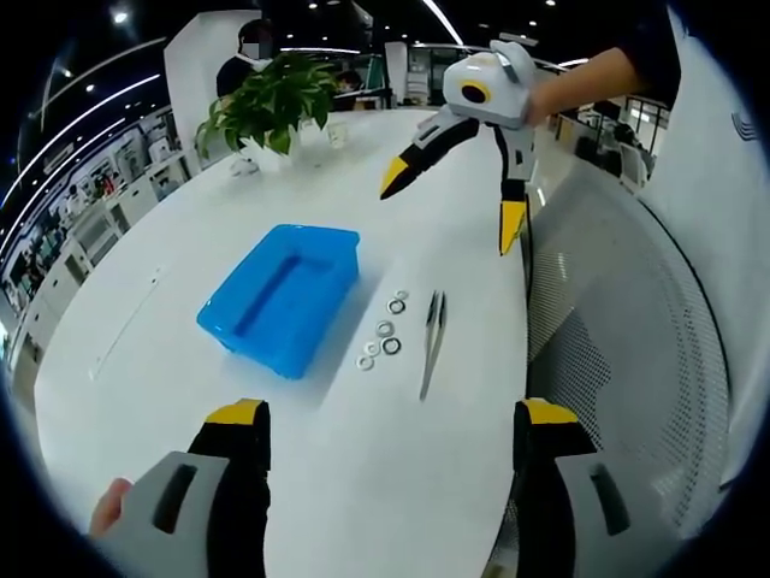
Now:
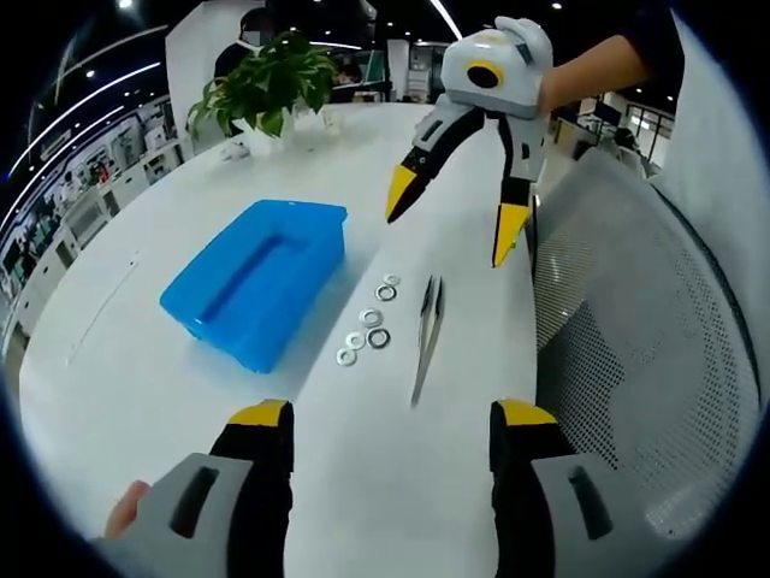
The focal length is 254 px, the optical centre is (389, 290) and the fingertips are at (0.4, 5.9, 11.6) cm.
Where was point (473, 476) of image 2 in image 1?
[474, 461]
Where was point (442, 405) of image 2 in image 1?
[445, 401]
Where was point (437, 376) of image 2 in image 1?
[443, 376]
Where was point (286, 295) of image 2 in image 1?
[313, 314]
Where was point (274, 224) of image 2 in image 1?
[293, 247]
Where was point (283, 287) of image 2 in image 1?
[311, 308]
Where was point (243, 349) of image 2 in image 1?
[277, 360]
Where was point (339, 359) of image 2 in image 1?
[359, 365]
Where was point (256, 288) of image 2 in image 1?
[282, 305]
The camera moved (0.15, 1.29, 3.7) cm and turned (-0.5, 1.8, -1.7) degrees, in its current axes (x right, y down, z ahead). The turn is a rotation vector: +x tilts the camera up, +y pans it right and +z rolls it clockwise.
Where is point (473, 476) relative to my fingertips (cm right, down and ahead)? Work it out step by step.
Same point in image 1: (474, 461)
Lens distortion: too large to triangulate
Depth by eye ~ 12.4 cm
Right of the camera ~ 5.4 cm
Down from the camera ~ 11.8 cm
From the fingertips = (right, down, depth) - fingertips = (5.4, 11.8, 12.4) - (0.4, 5.9, 11.6) = (5.0, 5.9, 0.8) cm
Between the fingers? no
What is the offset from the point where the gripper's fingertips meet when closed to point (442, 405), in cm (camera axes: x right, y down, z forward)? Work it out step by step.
Same point in image 1: (445, 401)
Lens distortion: small
Corrected for the turn = (445, 401) rotated by (0.5, -1.8, 1.7) degrees = (433, 399)
Disparity in x = 433 - 442 = -9 px, too small to triangulate
Depth by eye ~ 16.0 cm
Right of the camera ~ 3.6 cm
Down from the camera ~ 7.9 cm
From the fingertips = (right, down, depth) - fingertips = (3.6, 7.9, 16.0) - (0.4, 5.9, 11.6) = (3.2, 2.0, 4.4) cm
Between the fingers? no
